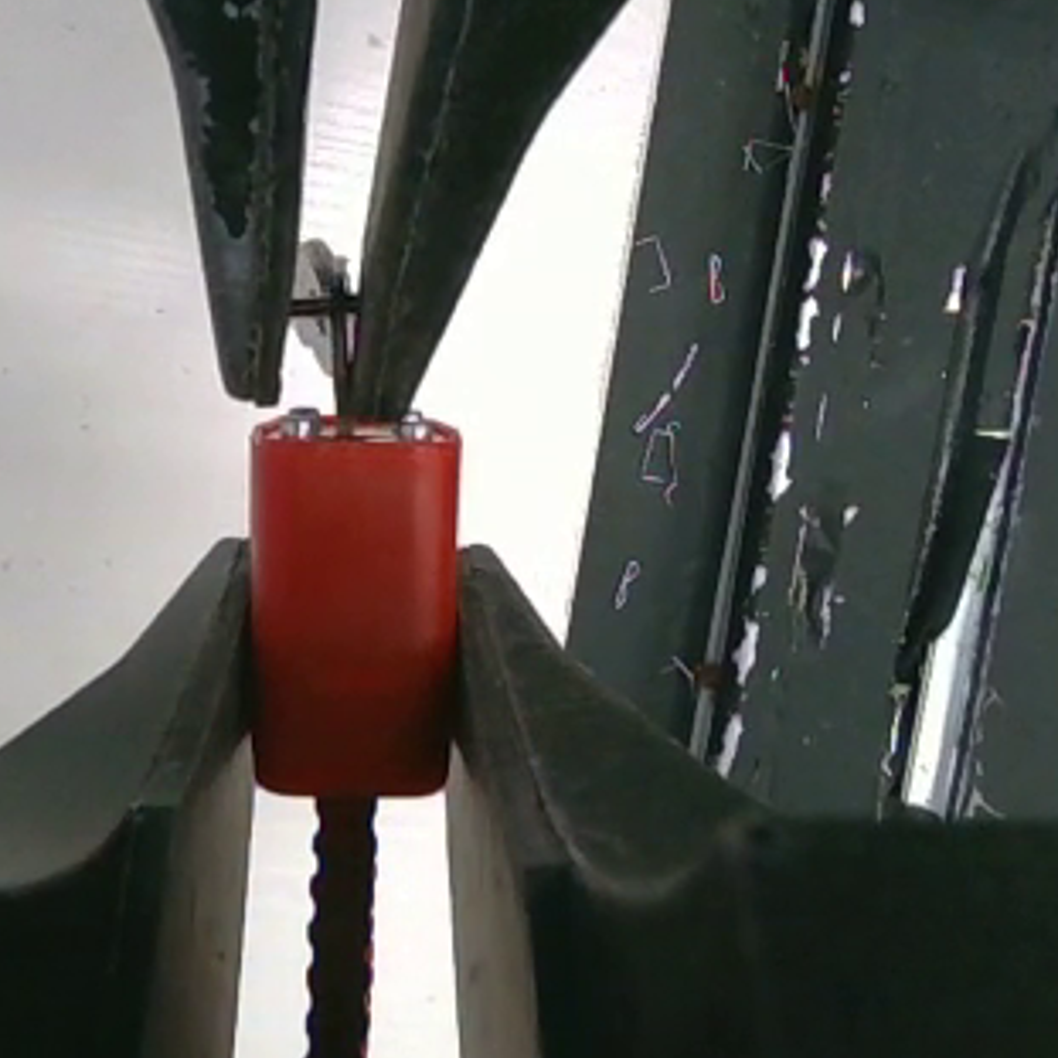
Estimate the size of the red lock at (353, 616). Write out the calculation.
Real size ~ 3.1 cm
Opposite edges: (350, 794), (357, 423)
Size in the image = sqrt((357 - 350)**2 + (794 - 423)**2) = 371 px
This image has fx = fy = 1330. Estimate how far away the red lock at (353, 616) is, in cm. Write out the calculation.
Distance = focal length * real size / size in the image = 1330 * 3.1 / 371 = 11.1 cm
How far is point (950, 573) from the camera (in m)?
0.326
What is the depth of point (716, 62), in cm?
32.9
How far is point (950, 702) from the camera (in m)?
0.329
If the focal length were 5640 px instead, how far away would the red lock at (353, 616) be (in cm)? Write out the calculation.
Distance = focal length * real size / size in the image = 5640 * 3.1 / 371 = 47.1 cm
